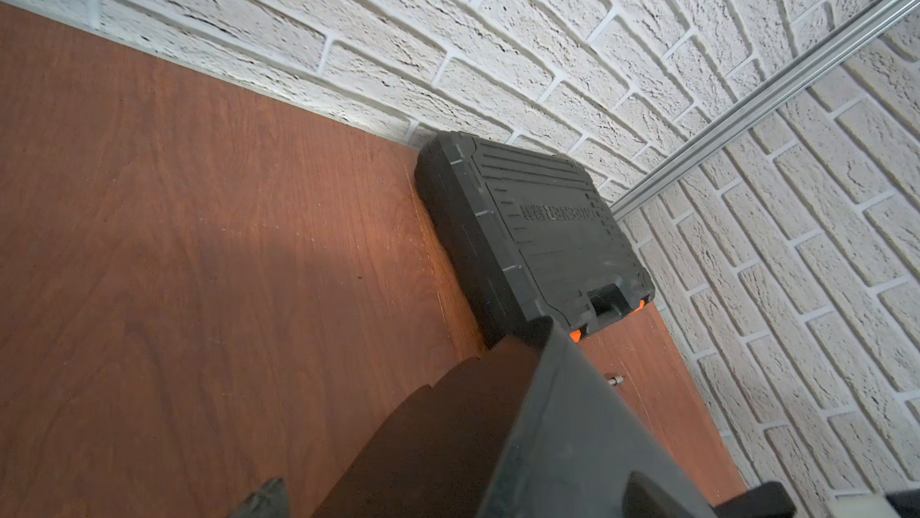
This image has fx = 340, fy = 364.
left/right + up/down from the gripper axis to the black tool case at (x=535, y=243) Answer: 8.9cm right, 4.4cm down
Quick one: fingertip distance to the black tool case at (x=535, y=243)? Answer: about 33.2cm
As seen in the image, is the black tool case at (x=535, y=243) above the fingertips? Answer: yes
